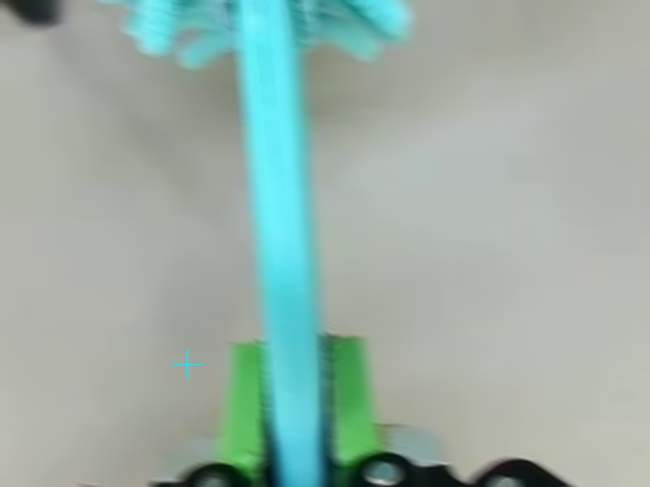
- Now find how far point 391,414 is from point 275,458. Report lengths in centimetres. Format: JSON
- {"result_cm": 13.2}
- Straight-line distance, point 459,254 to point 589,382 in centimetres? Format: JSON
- {"result_cm": 6.4}
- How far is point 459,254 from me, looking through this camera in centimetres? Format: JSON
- {"result_cm": 25.3}
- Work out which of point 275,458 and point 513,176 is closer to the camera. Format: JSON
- {"result": "point 275,458"}
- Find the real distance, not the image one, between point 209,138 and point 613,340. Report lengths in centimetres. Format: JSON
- {"result_cm": 15.5}
